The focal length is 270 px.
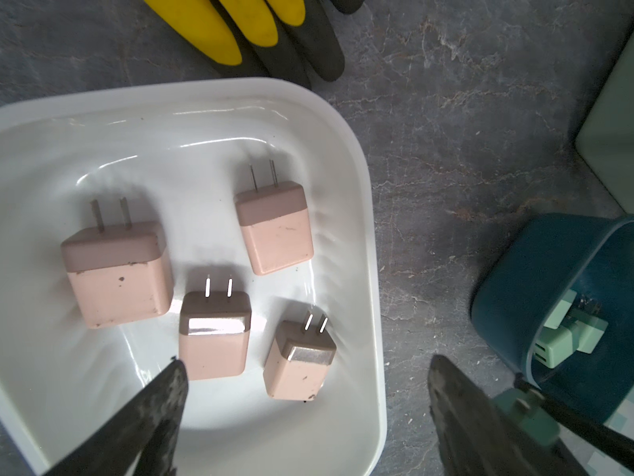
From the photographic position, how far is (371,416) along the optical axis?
7.08 inches

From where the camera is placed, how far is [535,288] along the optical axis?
0.24 metres

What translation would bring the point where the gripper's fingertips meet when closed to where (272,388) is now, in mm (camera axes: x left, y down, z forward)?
(27, 49, 89)

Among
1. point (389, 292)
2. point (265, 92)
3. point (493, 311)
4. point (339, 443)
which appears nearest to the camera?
point (265, 92)

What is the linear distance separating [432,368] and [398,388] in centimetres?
20.9

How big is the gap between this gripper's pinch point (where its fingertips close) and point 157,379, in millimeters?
48

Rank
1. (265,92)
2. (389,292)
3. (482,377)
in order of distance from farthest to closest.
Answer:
(482,377) → (389,292) → (265,92)

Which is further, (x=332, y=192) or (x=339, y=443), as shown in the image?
(x=339, y=443)

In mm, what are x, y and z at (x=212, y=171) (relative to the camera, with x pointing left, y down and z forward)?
(64, -38, 157)

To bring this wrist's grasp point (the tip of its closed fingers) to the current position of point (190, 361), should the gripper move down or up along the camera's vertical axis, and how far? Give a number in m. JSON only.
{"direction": "down", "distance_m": 0.020}

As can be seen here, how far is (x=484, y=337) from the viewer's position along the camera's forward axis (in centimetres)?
27.7

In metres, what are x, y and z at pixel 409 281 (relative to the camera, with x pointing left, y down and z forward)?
(-0.082, 0.036, 0.244)

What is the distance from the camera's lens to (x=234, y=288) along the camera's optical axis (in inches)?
7.11

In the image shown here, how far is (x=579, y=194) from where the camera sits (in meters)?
0.31

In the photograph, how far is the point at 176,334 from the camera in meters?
0.17

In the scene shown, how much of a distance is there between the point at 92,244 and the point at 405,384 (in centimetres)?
28.4

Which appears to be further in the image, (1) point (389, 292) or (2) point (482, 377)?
(2) point (482, 377)

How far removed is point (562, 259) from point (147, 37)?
336 mm

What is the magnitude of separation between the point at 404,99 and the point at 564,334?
0.31 meters

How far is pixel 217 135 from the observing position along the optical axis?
0.496ft

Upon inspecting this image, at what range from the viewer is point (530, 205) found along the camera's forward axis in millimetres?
279

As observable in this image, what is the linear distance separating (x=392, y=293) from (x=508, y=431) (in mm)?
174

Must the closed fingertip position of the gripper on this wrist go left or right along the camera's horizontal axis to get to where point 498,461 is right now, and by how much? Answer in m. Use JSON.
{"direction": "right", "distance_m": 0.048}

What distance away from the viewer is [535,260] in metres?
0.25

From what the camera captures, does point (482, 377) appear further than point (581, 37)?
Yes

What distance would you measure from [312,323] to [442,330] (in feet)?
0.49

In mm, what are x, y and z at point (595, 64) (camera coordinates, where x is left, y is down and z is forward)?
(-264, -155, 264)
